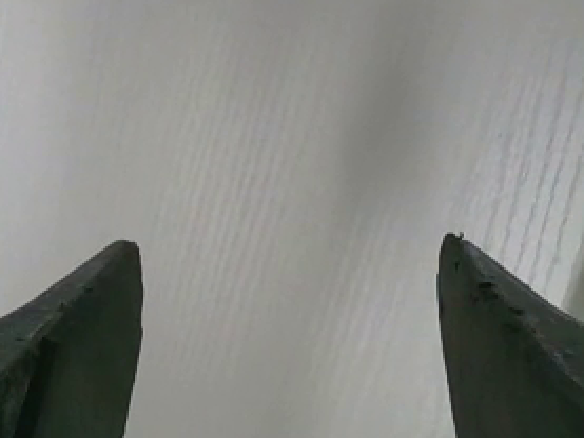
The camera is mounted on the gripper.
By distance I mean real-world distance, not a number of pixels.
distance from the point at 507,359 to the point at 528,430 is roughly 0.011 m
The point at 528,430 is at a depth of 0.094 m.
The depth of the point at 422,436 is 0.285 m.
